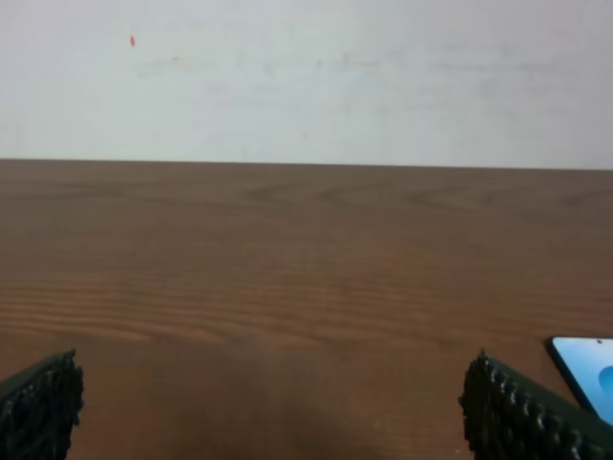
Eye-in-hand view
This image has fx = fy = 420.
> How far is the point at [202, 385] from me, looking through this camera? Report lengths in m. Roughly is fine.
About 0.28 metres.
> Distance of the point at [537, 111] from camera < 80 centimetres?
Yes.
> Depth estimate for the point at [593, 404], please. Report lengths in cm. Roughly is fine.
About 28 centimetres.
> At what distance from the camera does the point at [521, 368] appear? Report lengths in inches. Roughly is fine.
About 12 inches.
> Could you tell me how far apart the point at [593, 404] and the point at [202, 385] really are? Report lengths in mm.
About 261 millimetres.
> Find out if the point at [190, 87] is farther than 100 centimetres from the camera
No.
